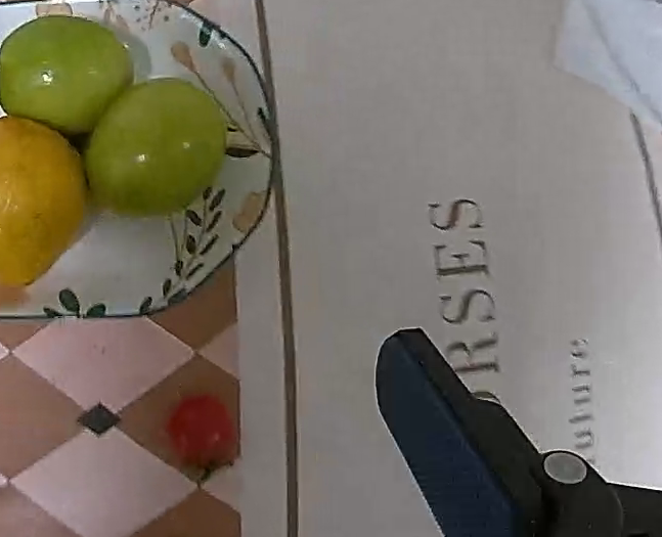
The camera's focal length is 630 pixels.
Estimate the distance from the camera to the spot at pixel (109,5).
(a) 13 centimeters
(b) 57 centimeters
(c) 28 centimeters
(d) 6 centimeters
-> (c)
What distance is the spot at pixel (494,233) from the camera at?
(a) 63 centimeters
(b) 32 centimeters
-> (b)
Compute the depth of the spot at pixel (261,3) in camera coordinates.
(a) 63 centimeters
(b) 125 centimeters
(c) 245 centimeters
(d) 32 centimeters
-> (d)
